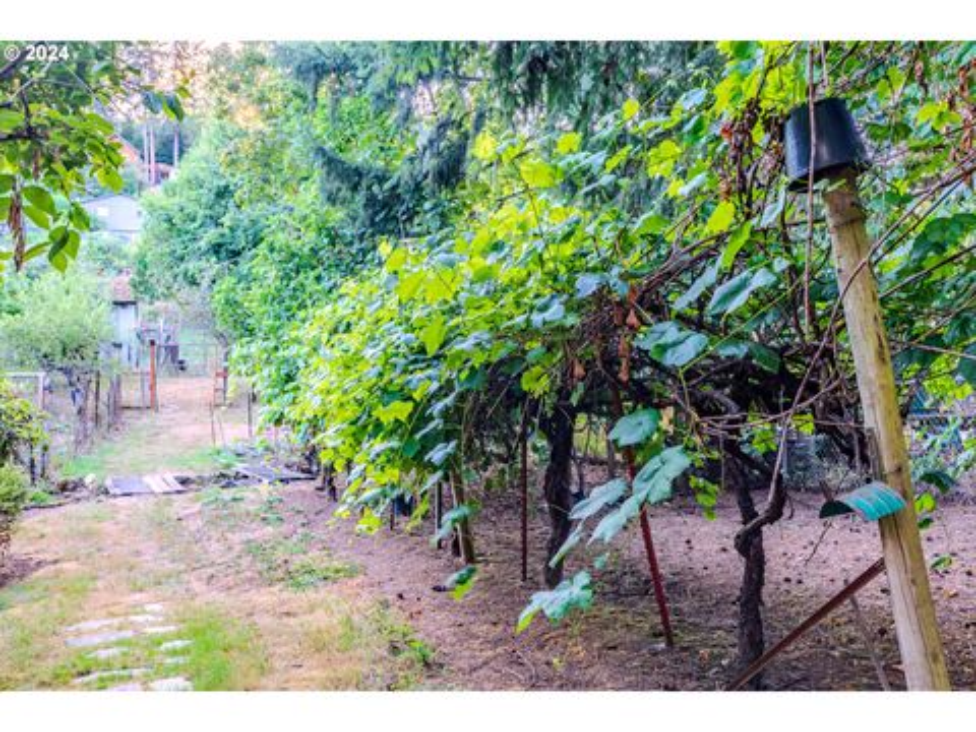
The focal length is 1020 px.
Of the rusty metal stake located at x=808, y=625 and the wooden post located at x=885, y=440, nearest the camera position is the wooden post.
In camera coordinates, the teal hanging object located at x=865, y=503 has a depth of 2.5 m.
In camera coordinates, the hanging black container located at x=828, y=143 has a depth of 2.6 m.
